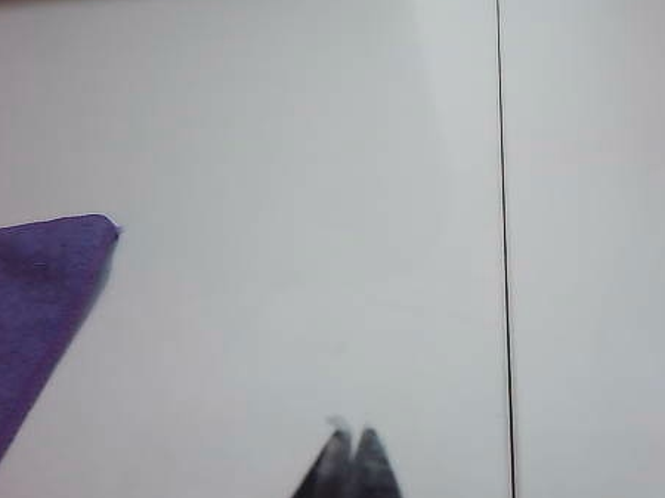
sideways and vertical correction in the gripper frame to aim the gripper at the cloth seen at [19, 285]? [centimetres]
left: 18cm / down: 12cm
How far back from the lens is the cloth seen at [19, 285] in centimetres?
31cm
